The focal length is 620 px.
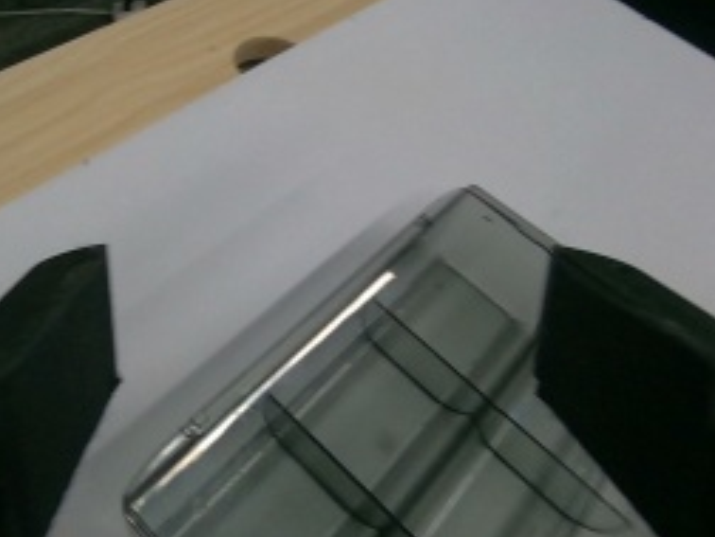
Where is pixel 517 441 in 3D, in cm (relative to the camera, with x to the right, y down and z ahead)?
(6.3, 6.9, 25.9)

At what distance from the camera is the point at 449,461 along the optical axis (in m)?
0.247

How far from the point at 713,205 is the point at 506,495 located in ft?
0.747

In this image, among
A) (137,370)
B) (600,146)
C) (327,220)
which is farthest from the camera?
(600,146)

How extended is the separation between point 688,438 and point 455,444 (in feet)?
0.596

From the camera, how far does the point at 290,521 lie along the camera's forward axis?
0.715 feet

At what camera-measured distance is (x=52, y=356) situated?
0.229 feet

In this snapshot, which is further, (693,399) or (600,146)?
(600,146)

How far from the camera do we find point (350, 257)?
288 mm

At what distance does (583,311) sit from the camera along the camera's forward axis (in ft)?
0.298

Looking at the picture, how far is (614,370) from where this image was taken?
0.086 m

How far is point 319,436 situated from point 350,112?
0.182 m

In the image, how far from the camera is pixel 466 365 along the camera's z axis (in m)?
0.272

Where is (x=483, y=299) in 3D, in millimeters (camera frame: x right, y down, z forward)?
(56, 14, 292)

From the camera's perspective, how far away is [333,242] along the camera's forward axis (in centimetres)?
28.9

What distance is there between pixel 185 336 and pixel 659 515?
0.194 meters

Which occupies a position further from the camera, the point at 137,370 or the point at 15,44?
the point at 15,44

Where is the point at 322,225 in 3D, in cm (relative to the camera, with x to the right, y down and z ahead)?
(-1.8, -2.0, 29.3)

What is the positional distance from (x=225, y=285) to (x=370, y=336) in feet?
0.215

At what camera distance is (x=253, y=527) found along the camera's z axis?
0.214 metres

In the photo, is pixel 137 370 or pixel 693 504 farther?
pixel 137 370

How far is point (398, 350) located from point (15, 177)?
0.204 metres

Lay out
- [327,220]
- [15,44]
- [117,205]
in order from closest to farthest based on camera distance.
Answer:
[117,205], [327,220], [15,44]
